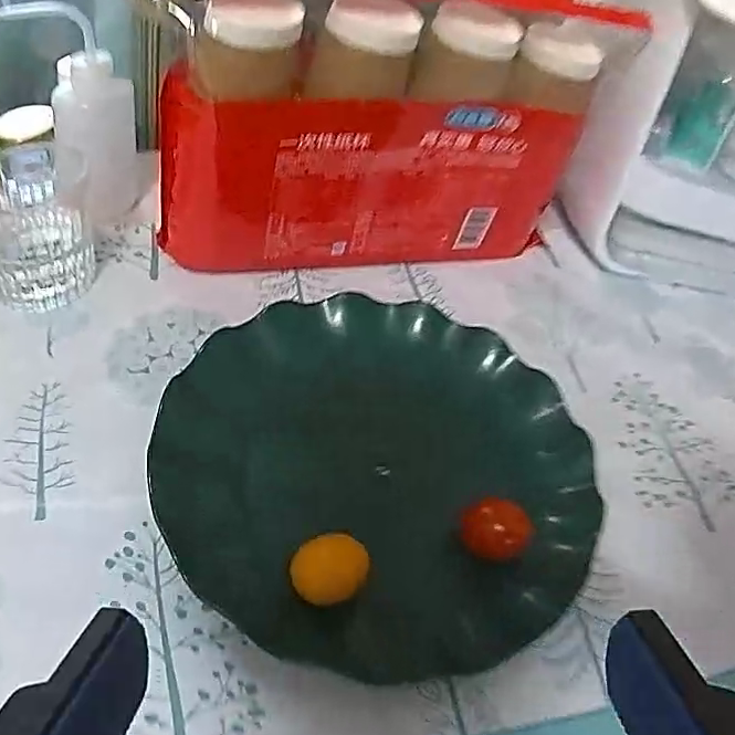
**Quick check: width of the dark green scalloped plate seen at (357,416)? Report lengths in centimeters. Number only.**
23.7

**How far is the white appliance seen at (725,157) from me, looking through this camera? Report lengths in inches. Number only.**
17.7

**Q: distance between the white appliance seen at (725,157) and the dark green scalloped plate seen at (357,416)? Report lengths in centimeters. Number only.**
36.1

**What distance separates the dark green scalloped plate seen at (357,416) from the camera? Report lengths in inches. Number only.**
15.2

